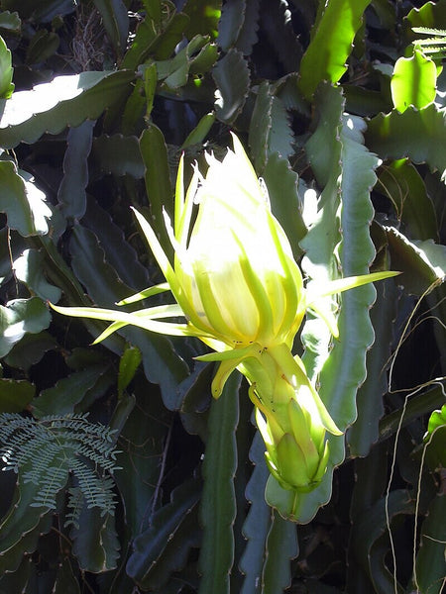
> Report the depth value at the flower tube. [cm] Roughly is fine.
69 centimeters
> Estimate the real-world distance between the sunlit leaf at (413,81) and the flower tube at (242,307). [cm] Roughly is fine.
45 centimeters
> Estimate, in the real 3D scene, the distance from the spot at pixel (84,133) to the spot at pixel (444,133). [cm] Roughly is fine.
39 centimeters
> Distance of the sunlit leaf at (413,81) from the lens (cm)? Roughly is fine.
105 centimeters
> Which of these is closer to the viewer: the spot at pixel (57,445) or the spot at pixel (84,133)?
The spot at pixel (57,445)
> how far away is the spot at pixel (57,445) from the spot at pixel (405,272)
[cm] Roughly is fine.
36 centimeters
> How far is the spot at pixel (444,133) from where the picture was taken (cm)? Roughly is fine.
101 centimeters
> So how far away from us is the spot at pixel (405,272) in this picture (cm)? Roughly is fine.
100 centimeters
